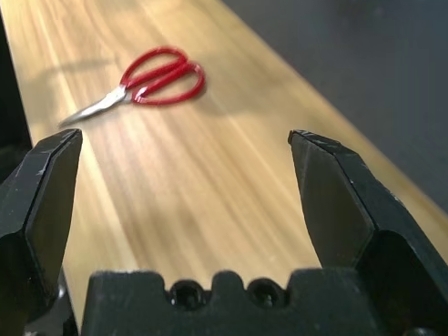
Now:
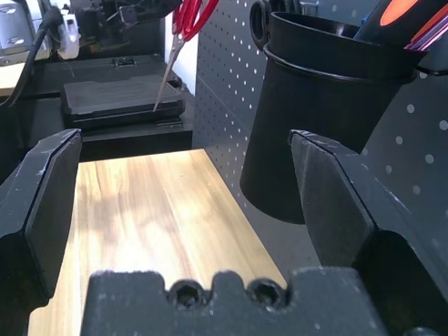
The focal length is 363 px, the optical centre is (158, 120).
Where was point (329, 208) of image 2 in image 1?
on the gripper
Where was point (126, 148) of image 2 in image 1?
out of view
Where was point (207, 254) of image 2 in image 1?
[186, 37]
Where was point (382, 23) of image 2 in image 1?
out of view
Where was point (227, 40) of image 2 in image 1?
out of view
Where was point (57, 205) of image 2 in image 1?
on the gripper
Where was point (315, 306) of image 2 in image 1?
on the gripper
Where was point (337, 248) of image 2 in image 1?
on the gripper
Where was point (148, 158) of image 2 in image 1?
out of view
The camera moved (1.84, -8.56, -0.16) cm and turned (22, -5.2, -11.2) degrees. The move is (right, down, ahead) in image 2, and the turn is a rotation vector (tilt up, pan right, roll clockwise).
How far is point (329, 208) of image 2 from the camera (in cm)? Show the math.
In image 1: it moves with the camera, so can't triangulate
Depth: about 9.7 cm
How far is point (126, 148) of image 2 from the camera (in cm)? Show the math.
In image 1: out of view, so can't triangulate
Depth: about 94.8 cm
